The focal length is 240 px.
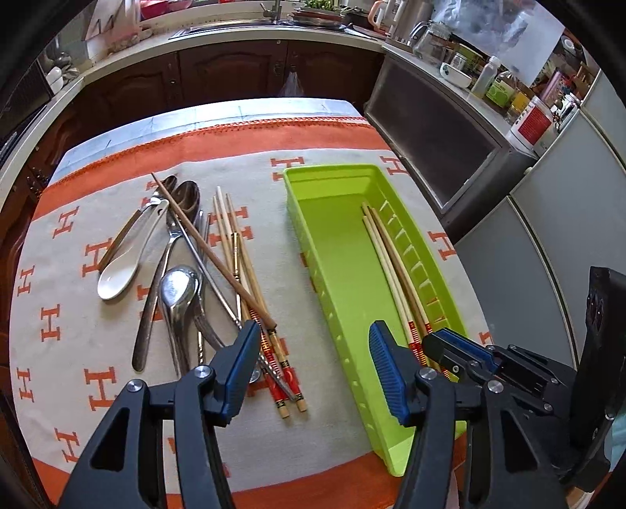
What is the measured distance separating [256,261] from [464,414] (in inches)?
8.40

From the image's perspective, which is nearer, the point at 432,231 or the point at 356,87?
the point at 432,231

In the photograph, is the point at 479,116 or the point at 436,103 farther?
the point at 436,103

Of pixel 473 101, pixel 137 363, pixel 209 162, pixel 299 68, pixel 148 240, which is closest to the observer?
pixel 137 363

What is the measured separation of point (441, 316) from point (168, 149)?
422mm

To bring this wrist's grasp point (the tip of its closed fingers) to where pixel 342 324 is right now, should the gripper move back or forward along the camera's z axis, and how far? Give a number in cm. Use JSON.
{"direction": "forward", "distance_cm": 4.2}

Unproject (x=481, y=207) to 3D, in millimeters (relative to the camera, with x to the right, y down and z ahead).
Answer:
(492, -169, 560)

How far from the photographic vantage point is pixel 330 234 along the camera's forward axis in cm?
26.2

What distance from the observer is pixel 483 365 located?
0.121 meters

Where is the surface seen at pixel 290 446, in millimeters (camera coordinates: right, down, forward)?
(-18, 152, 161)

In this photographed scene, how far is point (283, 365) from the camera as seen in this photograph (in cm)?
19.0

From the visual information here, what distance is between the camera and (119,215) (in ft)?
0.746

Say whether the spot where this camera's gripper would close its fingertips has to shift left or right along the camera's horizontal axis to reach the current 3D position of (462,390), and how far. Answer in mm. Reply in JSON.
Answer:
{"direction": "right", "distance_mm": 55}

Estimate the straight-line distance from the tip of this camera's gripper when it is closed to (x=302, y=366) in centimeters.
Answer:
8.5

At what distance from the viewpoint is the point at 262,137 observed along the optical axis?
0.326 metres

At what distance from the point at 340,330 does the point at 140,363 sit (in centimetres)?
18.4

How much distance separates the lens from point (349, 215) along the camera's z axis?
27.9 cm

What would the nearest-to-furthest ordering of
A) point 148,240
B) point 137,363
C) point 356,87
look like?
point 137,363, point 148,240, point 356,87

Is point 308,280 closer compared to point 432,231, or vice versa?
point 308,280

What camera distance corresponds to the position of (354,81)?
751 millimetres

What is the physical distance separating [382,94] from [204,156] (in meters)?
0.798

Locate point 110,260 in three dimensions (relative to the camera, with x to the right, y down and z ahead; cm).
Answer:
(-22.8, -0.6, 20.3)

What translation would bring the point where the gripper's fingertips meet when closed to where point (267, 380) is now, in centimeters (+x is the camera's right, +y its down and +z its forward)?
(-3.6, 6.1, 5.2)

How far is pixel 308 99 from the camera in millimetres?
424

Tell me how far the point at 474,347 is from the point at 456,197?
1.954 ft

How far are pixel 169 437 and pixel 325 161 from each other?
0.376m

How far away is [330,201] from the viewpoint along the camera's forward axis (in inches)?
11.18
